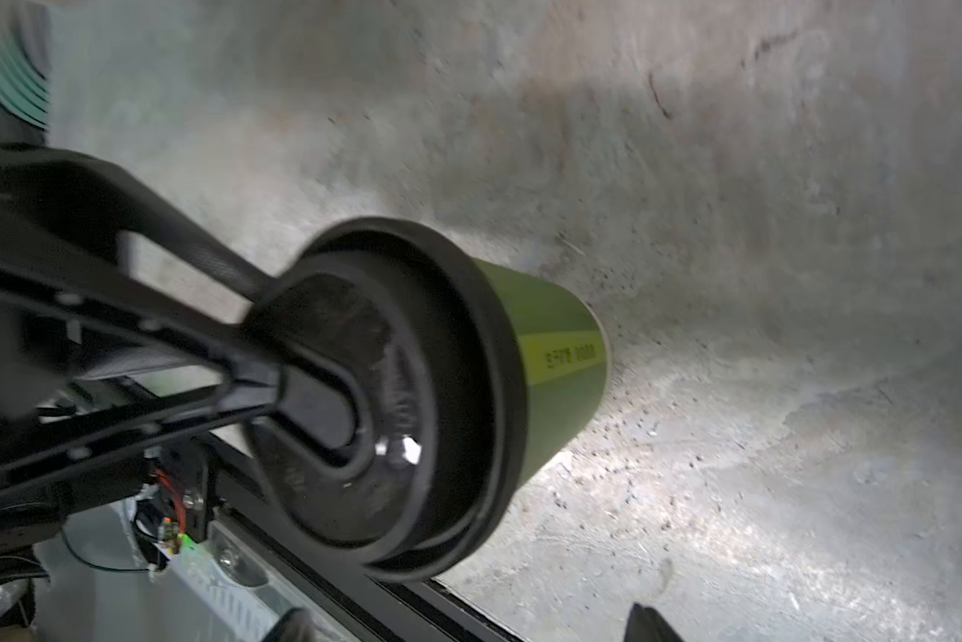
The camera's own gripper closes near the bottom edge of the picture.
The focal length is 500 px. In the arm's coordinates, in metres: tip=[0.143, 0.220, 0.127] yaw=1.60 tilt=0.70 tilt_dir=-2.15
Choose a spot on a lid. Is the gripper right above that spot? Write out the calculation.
Lid: at (428, 497)
Going straight down, the gripper lands at: (646, 460)
Offset right in the image ≈ -0.012 m
Offset up in the image ≈ 0.020 m (measured parallel to the ground, though from here the point appears below the landing spot)
Image right, in the arm's axes = (cos(yaw), sin(yaw)) = (cos(1.60), sin(1.60)) = (-0.029, 1.000)
Image up, in the arm's axes = (-sin(yaw), cos(yaw)) = (-1.000, -0.029)
Move = offset right * image right + offset up * image up = -0.012 * (-0.029, 1.000) + 0.020 * (-1.000, -0.029) = (-0.020, -0.013) m
New position = tip + move = (0.143, 0.220) + (-0.020, -0.013) = (0.123, 0.207) m
Length of the move = sqrt((-0.020)^2 + (-0.013)^2) = 0.024 m
Lined up (within 0.02 m)? 0.024 >= 0.02, so no
